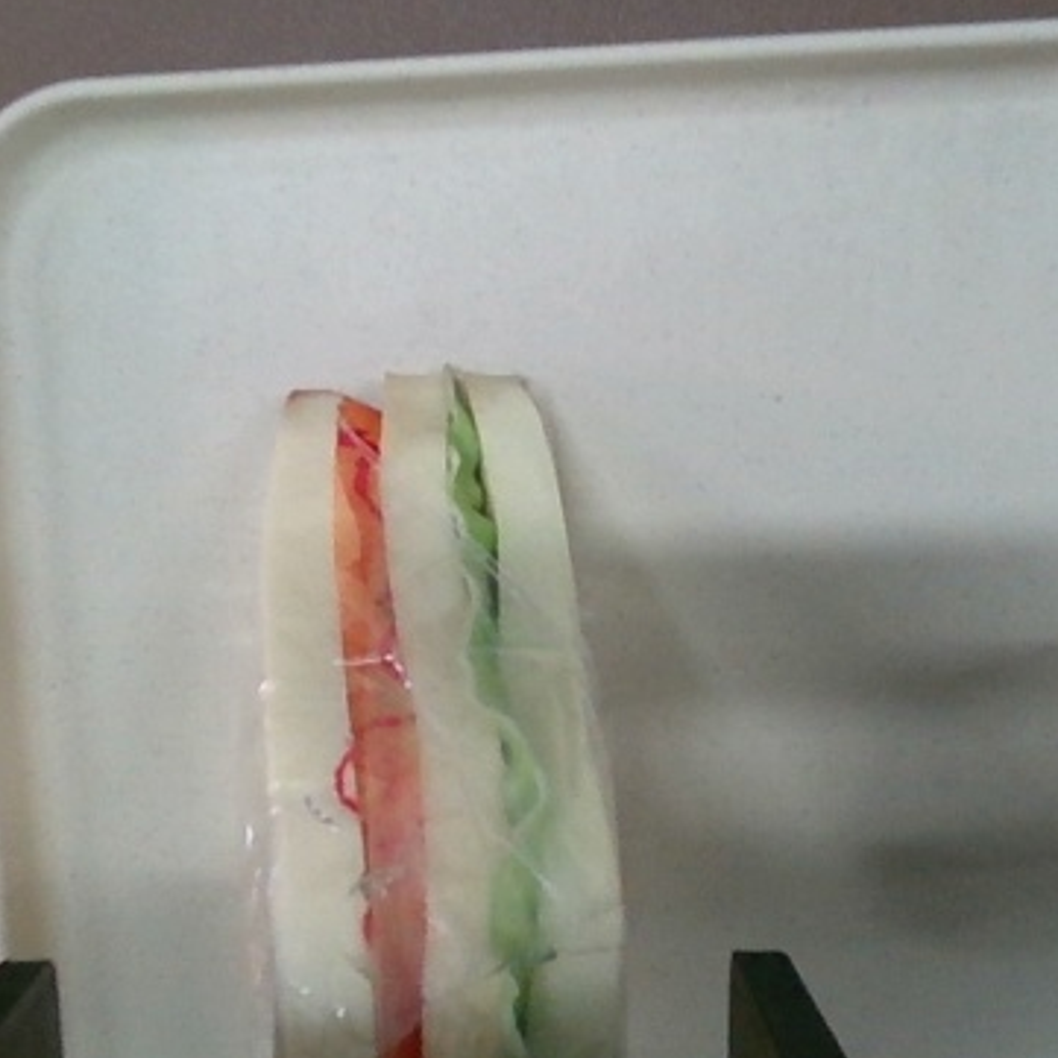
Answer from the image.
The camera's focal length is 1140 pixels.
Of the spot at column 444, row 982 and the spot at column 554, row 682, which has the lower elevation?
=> The spot at column 554, row 682
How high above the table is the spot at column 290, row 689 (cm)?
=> 7.2 cm
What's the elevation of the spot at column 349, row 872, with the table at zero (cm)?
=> 8.9 cm
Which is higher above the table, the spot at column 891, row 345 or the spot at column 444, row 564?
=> The spot at column 444, row 564
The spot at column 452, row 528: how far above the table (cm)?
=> 5.2 cm
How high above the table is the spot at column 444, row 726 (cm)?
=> 7.6 cm
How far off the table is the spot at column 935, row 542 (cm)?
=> 0.0 cm
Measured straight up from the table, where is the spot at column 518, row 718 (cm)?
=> 7.3 cm
